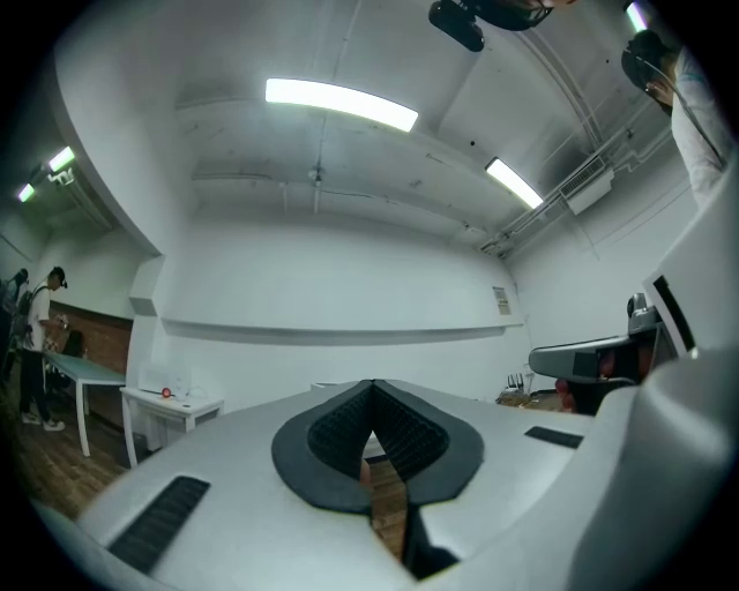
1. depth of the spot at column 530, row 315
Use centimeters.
About 271.2 cm from the camera.
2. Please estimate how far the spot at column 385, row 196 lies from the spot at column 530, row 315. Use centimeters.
roughly 345.7 cm
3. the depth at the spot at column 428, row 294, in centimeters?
Estimated at 221.7 cm.
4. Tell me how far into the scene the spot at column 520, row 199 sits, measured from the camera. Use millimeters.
Close to 2077 mm.
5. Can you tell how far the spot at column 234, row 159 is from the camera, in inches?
It's 55.9 in away.
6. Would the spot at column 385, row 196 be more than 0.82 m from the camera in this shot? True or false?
True.
